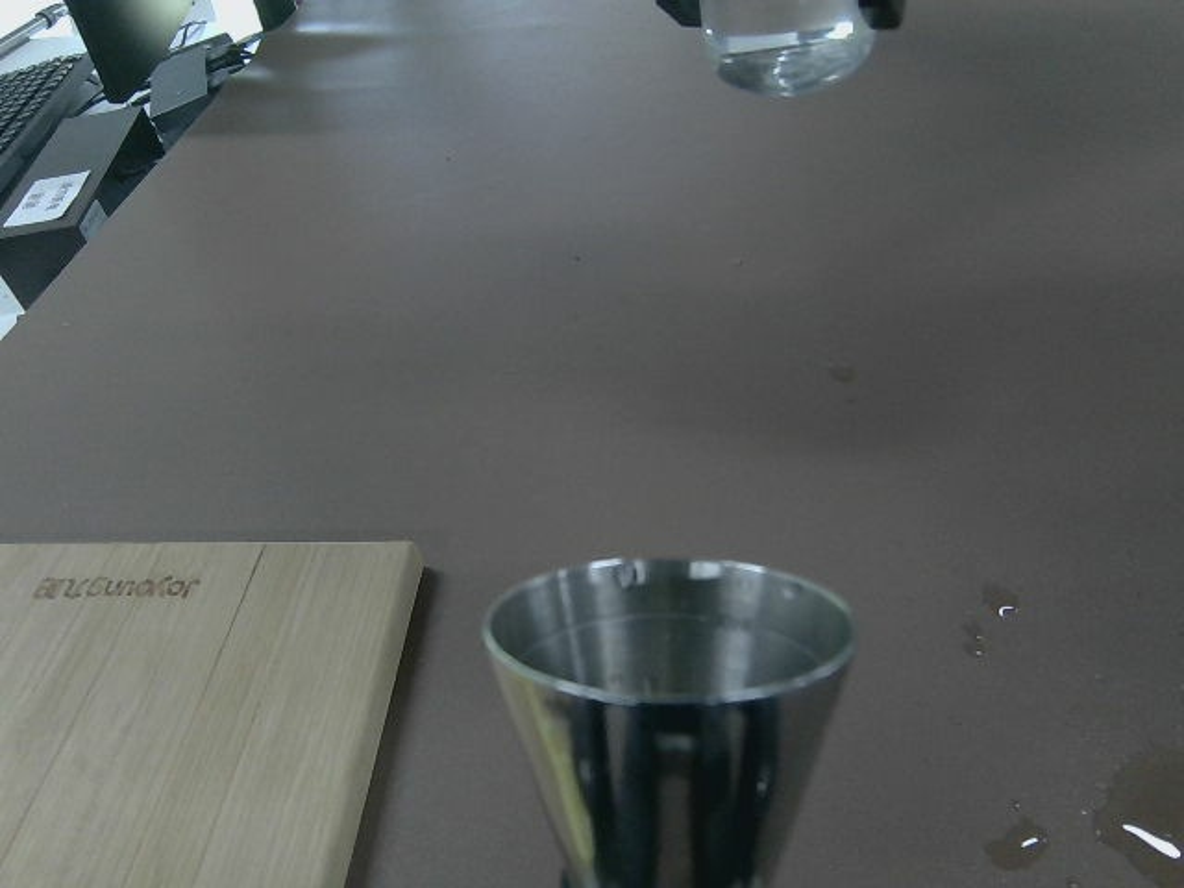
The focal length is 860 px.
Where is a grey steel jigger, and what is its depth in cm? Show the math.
Position in the image: (672, 777)
Endpoints: (515, 724), (824, 724)
Size in the image = 824 − 515 = 309 px
Physical size ≈ 4.0 cm
Depth = focal length × physical size / size in the image = 860 × 4.0 / 309 = 11.1 cm
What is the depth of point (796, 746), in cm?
10.7
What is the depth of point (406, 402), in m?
0.43
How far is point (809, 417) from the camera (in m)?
0.40
